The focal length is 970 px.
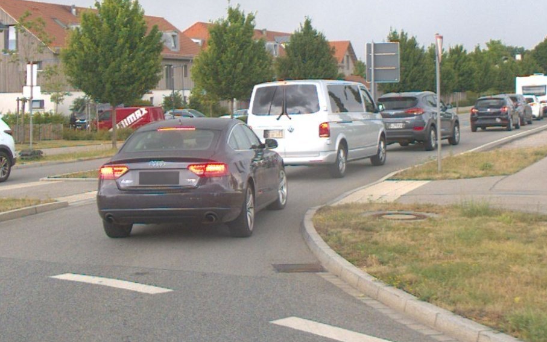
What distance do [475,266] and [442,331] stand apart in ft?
5.83

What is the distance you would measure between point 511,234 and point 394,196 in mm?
4789

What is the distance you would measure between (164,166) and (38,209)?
5002 mm

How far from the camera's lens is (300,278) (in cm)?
905

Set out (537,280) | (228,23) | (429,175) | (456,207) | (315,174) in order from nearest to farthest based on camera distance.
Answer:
(537,280) < (456,207) < (429,175) < (315,174) < (228,23)

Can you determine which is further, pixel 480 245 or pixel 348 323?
pixel 480 245

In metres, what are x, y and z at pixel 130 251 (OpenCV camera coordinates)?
(-1.59, 0.85, 10.82)

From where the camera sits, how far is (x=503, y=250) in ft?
32.6

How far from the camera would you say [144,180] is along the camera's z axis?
10866mm

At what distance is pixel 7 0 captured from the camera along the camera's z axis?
76.1 metres

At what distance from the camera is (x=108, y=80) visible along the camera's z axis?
1569 inches

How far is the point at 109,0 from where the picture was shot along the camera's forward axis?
40762 mm

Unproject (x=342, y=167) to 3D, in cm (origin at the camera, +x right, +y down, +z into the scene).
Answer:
(141, -7, 2006)

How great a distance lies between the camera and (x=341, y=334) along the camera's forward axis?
269 inches

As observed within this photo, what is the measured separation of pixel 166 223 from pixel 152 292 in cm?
300

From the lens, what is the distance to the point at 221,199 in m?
11.0

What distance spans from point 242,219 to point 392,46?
62.6 metres

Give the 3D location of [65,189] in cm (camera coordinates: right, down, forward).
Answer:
(-404, 35, 1878)

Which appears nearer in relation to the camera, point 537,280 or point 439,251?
point 537,280

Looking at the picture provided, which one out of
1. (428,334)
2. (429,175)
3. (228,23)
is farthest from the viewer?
(228,23)

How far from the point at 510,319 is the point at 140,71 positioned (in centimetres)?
3458

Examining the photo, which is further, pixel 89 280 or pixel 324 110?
pixel 324 110

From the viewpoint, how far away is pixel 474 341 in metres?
6.60
